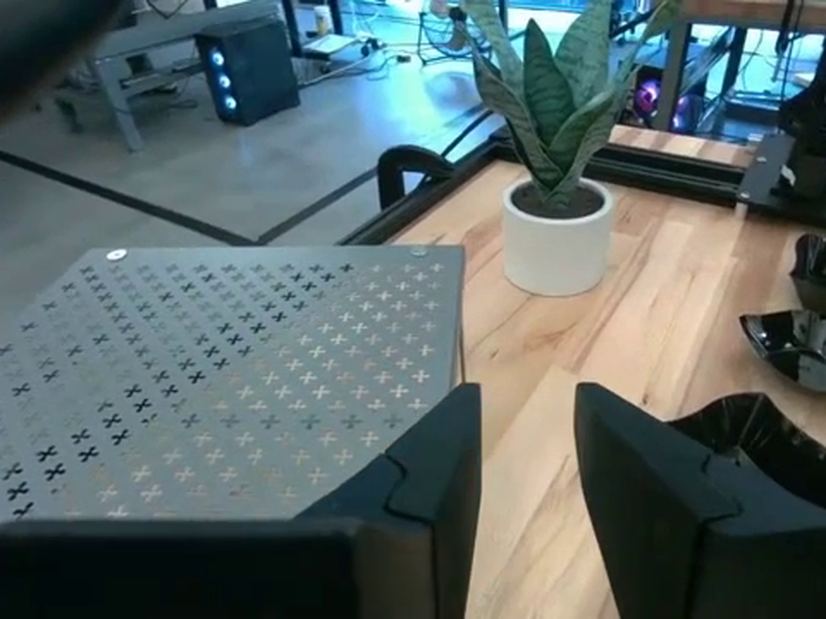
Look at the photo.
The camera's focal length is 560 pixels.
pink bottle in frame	No
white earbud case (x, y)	No white earbud case visible
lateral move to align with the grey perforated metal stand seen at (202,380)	0.125m left
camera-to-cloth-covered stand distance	Can't see any cloth-covered stand
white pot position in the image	(554,224)
